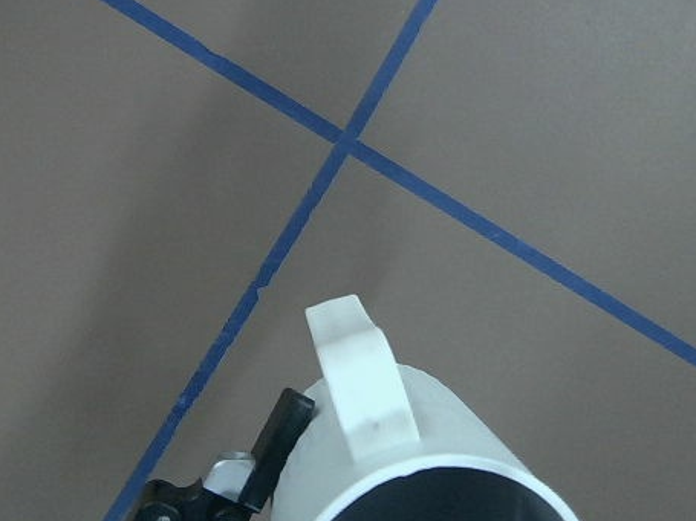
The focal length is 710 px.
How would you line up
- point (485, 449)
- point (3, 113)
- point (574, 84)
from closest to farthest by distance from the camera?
1. point (485, 449)
2. point (3, 113)
3. point (574, 84)

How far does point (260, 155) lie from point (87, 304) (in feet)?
0.443

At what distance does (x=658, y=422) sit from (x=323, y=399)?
294 mm

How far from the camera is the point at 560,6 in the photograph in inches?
16.71

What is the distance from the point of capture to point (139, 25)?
404 millimetres

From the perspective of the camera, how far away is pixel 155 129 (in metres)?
0.411

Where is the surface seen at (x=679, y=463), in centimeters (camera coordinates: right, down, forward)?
(21.0, 12.9, 46.1)

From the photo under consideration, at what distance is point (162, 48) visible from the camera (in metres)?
0.406

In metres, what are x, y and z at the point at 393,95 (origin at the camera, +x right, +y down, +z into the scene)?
(0.027, -0.098, 0.421)

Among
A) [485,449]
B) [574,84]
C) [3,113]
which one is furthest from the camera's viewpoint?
[574,84]

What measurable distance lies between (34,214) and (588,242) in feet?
1.089

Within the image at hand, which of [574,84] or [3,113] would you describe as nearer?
[3,113]

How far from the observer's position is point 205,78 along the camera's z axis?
1.346 feet

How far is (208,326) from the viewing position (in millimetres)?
426

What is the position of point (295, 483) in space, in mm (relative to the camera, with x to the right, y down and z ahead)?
(-16, 70, 227)

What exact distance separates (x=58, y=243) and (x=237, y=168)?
0.372 feet

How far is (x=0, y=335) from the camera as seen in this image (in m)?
0.415

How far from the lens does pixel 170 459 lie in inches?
17.00

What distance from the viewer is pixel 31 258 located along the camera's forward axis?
41.2 cm

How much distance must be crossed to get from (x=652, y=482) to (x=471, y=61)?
0.288m

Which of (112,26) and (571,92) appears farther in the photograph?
(571,92)

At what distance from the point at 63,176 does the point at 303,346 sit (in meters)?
0.173
